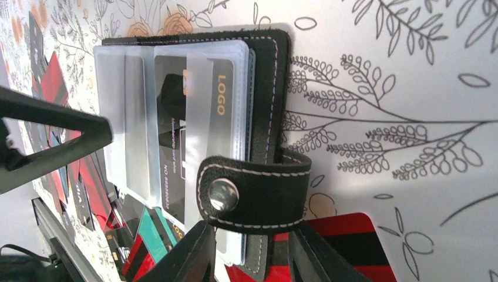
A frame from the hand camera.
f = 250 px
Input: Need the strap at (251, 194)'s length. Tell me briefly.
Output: Estimated 32 mm.
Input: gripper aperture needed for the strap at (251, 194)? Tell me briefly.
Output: Approximately 20 mm.
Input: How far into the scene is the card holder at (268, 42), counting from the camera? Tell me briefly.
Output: Close to 84 mm.
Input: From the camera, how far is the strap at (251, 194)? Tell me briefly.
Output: It's roughly 69 mm from the lens.
